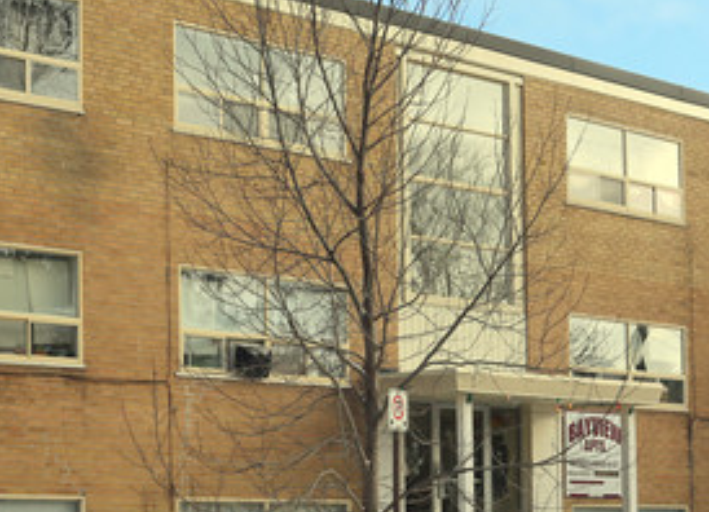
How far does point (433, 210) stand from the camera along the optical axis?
15.9 m

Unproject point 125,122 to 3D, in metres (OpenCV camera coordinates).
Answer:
(-2.66, -1.55, 15.83)

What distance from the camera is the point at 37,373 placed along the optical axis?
1484 cm

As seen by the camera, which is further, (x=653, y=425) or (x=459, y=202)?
(x=653, y=425)

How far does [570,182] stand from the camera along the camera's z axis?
20515 mm

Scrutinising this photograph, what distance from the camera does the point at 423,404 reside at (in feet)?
60.0

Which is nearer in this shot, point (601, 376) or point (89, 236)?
point (89, 236)

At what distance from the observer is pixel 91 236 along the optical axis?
15.4 metres

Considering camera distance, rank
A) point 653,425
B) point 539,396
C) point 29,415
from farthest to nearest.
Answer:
point 653,425
point 539,396
point 29,415

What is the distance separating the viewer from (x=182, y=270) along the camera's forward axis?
16204mm

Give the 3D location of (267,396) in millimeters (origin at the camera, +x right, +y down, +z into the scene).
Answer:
(-1066, 1729, 16793)

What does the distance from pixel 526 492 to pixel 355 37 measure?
6760mm

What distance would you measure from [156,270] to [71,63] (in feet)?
8.43

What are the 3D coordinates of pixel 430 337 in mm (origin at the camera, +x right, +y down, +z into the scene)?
(1004, 1081, 18283)

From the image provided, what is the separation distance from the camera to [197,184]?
1619cm

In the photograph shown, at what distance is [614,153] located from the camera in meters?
21.4

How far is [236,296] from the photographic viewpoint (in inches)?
655

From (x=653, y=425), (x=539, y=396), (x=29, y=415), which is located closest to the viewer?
(x=29, y=415)

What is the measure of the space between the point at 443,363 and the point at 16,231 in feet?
19.4

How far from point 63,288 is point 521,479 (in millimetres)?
7431

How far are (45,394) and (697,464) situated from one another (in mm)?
11283

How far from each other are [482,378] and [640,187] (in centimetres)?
607

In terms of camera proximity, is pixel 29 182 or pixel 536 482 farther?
pixel 536 482
